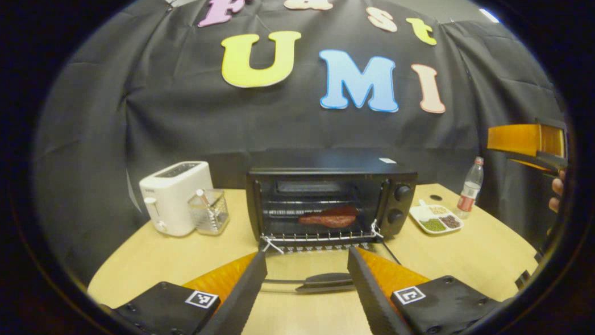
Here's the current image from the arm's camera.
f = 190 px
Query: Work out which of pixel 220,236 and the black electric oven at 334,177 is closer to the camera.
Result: The black electric oven at 334,177
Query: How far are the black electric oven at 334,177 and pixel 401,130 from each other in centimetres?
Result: 61.6 centimetres
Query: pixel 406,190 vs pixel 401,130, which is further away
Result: Pixel 401,130
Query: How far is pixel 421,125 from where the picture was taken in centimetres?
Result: 72.9 centimetres
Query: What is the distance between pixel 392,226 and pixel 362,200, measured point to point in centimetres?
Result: 12.4 centimetres
